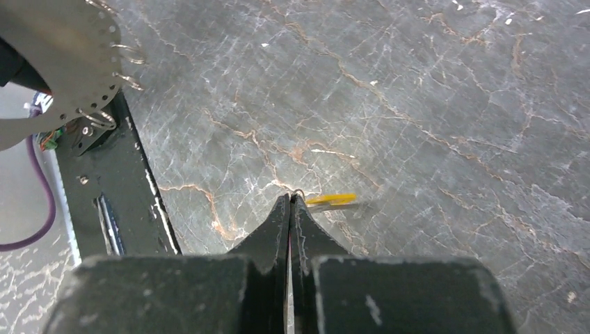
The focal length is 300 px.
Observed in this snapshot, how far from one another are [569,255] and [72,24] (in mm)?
305

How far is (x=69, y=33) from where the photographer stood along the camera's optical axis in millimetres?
172

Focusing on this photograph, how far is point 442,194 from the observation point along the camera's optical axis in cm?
18.9

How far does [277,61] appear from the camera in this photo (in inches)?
10.04

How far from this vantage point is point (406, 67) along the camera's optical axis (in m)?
0.211

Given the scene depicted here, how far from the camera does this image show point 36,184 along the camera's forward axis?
1.192 ft

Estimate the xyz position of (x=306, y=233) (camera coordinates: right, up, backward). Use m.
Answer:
(0.004, -0.021, -0.095)

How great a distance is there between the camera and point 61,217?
33.3 centimetres

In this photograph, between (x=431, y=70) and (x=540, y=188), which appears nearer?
(x=540, y=188)

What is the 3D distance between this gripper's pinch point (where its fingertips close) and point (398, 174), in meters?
0.090

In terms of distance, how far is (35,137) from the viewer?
37.6 centimetres

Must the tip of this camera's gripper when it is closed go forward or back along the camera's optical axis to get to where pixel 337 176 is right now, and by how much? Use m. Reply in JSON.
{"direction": "forward", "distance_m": 0.069}

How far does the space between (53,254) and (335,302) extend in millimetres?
408

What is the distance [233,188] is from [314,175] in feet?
0.238

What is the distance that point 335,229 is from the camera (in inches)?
8.36

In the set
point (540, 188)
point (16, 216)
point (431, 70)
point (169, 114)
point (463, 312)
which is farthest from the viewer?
point (16, 216)

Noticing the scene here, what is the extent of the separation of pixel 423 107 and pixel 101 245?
31.9 cm

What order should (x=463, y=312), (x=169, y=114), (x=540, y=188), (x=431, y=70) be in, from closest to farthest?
(x=463, y=312)
(x=540, y=188)
(x=431, y=70)
(x=169, y=114)

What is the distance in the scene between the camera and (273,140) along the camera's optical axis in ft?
0.802

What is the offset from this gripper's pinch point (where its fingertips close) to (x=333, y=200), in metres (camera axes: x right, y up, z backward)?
(0.030, -0.007, -0.067)

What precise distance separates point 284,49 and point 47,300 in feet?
1.172

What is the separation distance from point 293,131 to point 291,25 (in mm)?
94

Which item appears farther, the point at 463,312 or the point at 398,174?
the point at 398,174

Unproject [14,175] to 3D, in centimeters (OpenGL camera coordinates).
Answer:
(-36.0, -1.0, -38.5)

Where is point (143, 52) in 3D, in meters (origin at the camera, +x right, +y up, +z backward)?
(-0.164, 0.127, -0.327)

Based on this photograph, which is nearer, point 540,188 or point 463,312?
point 463,312

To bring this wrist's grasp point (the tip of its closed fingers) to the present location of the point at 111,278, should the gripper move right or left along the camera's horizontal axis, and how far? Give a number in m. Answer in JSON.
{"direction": "left", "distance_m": 0.018}
